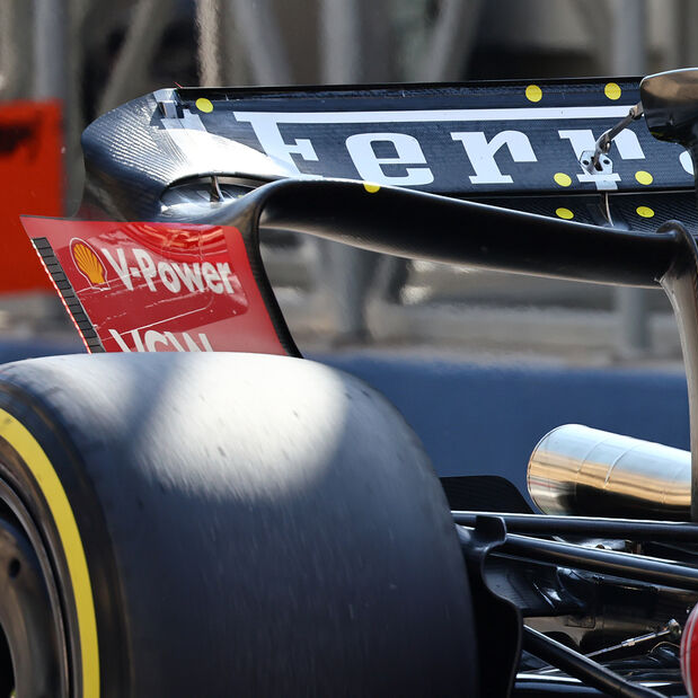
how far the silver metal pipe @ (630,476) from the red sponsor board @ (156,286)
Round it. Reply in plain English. As the crow flies, the silver metal pipe @ (630,476) to the red sponsor board @ (156,286) is 0.5 metres.
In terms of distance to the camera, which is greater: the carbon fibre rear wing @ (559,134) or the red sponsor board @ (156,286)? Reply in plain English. Between the red sponsor board @ (156,286) and the carbon fibre rear wing @ (559,134), the one that lies farther from the camera is the carbon fibre rear wing.
